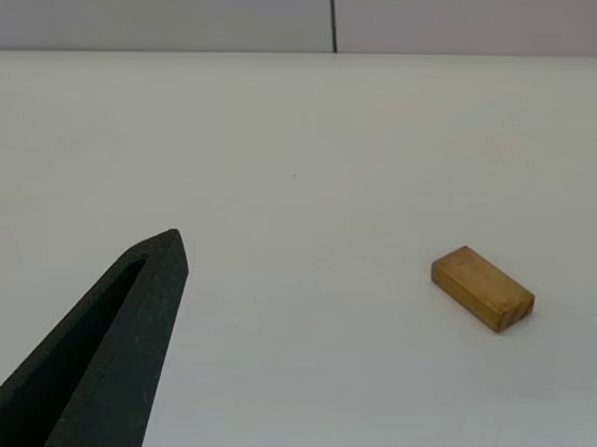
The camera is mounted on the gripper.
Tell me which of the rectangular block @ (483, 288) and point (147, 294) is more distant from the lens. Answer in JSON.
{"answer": "rectangular block @ (483, 288)"}
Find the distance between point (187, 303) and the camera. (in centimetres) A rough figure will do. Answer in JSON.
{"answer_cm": 41}
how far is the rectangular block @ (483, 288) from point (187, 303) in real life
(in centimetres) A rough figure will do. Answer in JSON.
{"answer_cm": 17}
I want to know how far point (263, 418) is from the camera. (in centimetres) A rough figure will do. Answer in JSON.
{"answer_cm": 34}
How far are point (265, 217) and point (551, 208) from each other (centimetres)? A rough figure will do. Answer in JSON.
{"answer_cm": 20}
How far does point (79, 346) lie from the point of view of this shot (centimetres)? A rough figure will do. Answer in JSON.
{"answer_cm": 10}
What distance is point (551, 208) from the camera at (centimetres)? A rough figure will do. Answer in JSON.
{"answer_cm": 47}
